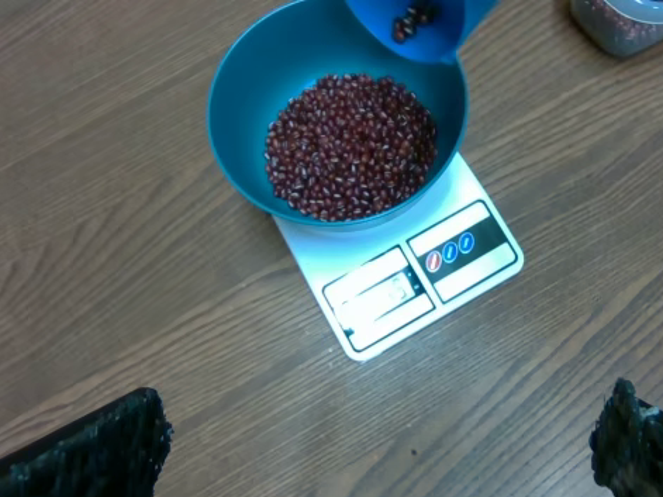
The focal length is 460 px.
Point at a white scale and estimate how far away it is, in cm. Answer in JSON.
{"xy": [393, 273], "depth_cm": 34.3}
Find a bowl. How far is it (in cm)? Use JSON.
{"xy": [308, 41], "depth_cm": 33.5}
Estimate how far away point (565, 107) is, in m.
0.392
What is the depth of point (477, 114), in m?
0.395
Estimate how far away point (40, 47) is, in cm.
44.0
